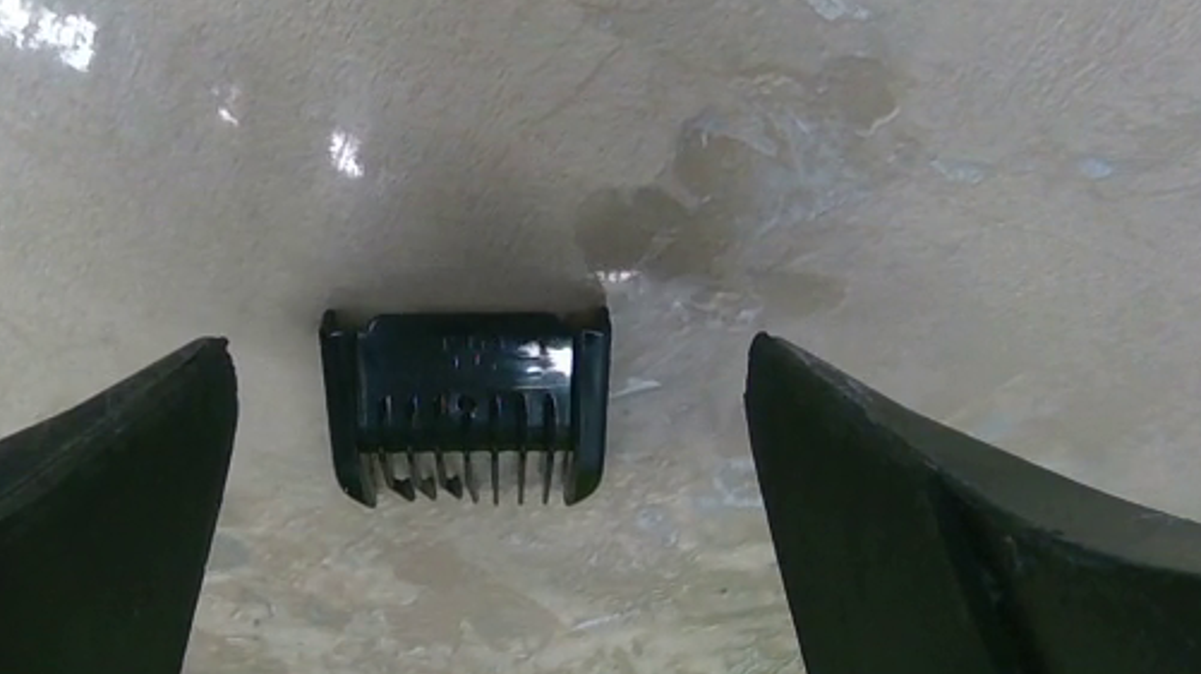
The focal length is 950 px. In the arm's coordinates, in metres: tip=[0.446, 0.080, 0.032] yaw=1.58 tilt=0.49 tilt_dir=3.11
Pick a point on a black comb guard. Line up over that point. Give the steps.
Black comb guard: pixel (435, 394)
Going straight down, the gripper lands at: (489, 329)
Gap right in the image ~ -0.009 m
Gap up in the image ~ -0.012 m
Image right, in the arm's axes = (cos(yaw), sin(yaw)) = (cos(1.58), sin(1.58)) = (-0.009, 1.000)
Image up, in the arm's axes = (-sin(yaw), cos(yaw)) = (-1.000, -0.009)
Move = gap right * image right + gap up * image up = -0.009 * (-0.009, 1.000) + (-0.012) * (-1.000, -0.009) = (0.012, -0.009) m
Goal = tip + move = (0.446, 0.080) + (0.012, -0.009) = (0.458, 0.071) m
Length of the move = sqrt(0.012**2 + (-0.009)**2) = 0.015 m
Lined up before moving (within 0.02 m)? 0.015 < 0.02, so yes
